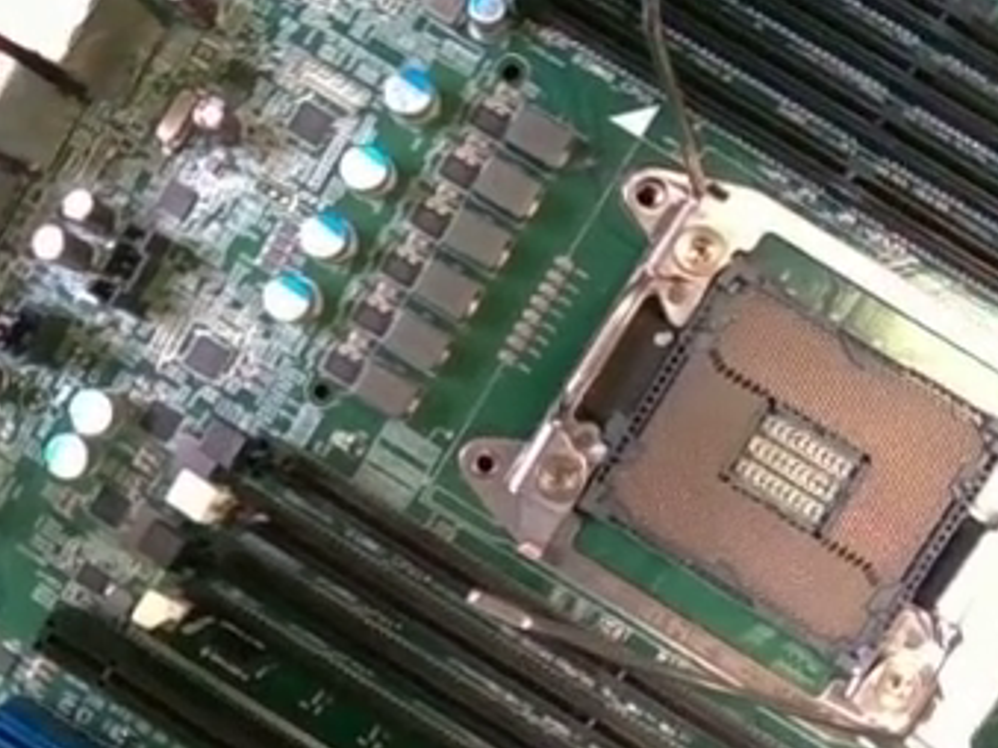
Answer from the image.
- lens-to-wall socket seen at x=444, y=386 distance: Not found
- bare CPU socket in frame: Yes
